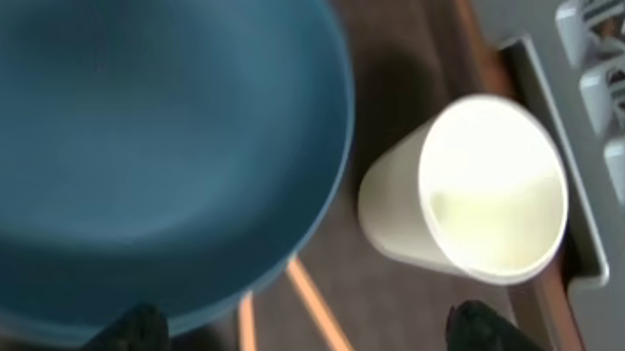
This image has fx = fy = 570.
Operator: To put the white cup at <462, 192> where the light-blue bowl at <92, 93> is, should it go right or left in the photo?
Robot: Left
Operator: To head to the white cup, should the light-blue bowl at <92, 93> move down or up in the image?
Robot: Down
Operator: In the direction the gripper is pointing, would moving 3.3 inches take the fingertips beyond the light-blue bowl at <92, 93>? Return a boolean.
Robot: False
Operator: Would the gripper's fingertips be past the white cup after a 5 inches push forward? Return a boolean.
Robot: False
